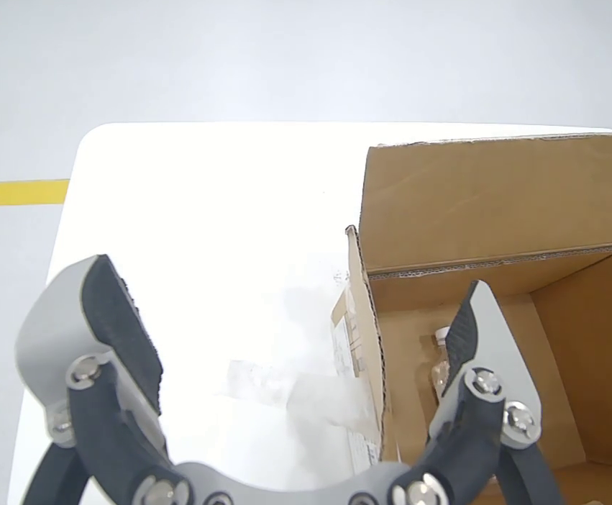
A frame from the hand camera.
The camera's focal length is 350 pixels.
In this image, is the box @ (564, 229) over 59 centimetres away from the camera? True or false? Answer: False.
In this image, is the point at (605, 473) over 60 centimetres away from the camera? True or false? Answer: False.
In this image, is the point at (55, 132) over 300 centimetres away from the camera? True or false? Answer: False.
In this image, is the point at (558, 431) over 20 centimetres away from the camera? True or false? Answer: True.
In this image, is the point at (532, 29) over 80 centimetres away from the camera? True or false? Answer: True.
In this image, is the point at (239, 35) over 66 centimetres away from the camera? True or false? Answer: True.
